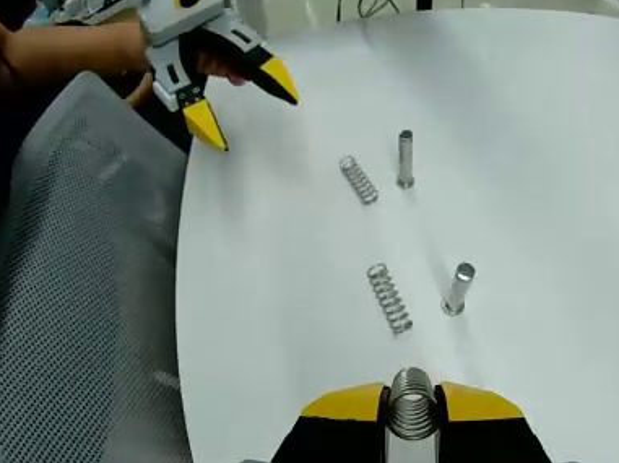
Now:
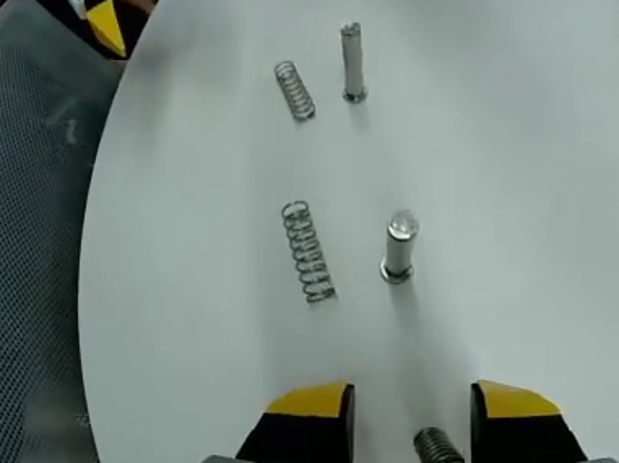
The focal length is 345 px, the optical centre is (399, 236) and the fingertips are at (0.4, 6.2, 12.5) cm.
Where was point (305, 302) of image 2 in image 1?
[391, 333]
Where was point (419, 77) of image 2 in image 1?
[451, 162]
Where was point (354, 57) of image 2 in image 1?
[407, 155]
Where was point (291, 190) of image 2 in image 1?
[368, 256]
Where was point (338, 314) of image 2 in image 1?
[415, 340]
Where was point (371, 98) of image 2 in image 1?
[417, 182]
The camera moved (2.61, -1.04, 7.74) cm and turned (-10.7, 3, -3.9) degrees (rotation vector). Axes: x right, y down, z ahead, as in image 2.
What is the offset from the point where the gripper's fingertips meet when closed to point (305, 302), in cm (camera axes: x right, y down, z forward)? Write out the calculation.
Same point in image 1: (391, 333)
Lens distortion: small
Corrected for the turn = (391, 333) rotated by (10.7, -3, 3.9) degrees = (369, 265)
Shift in x = 369 - 305 = 64 px
Pixels from centre = 369 - 399 = -30 px
Depth = (focal length × move right - pixels from centre × move ahead) / shift = (345 × 2.61 - (-30) × 7.74) / 64 = (900.45 - (-232.2)) / 64 = 1132.65 / 64 = 17.7 cm
Right of the camera ≈ -5.0 cm
Down from the camera ≈ 3.5 cm
Offset = (right, down, depth) - fingertips = (-5.0, 3.5, 17.7) - (0.4, 6.2, 12.5) = (-5.4, -2.7, 5.2) cm
Would the fingertips close on that exact spot? no
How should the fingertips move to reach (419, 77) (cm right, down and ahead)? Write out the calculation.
Same point in image 1: (451, 162)
Lens distortion: noticeable, but triangulation still works here
Corrected for the turn = (451, 162) rotated by (10.7, -3, 3.9) degrees = (443, 95)
Shift in x = 443 - 419 = 24 px
Pixels from centre = 443 - 399 = 44 px
Depth = (focal length × move right - pixels from centre × move ahead) / shift = (345 × 2.61 - 44 × 7.74) / 24 = (900.45 - 340.56) / 24 = 559.89 / 24 = 23.3 cm
Right of the camera ≈ 1.5 cm
Down from the camera ≈ -11.7 cm
Offset = (right, down, depth) - fingertips = (1.5, -11.7, 23.3) - (0.4, 6.2, 12.5) = (1.1, -17.9, 10.8) cm
Would the fingertips close on that exact spot? no
